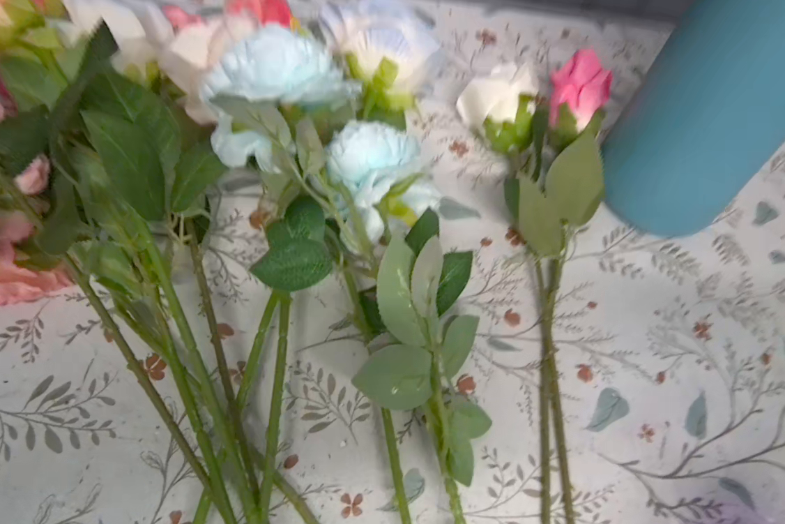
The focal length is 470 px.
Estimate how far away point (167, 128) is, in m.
0.253
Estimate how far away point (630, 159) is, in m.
0.320
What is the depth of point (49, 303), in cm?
26.1
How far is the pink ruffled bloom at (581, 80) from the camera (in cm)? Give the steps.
Real size ≈ 5.5 cm
Opposite edges: (578, 128), (584, 49)
Size in the image = √((584 − 578)² + (128 − 49)²) = 79 px
Distance from the camera = focal length × real size ÷ size in the image = 470 × 5.5 ÷ 79 = 32.7 cm
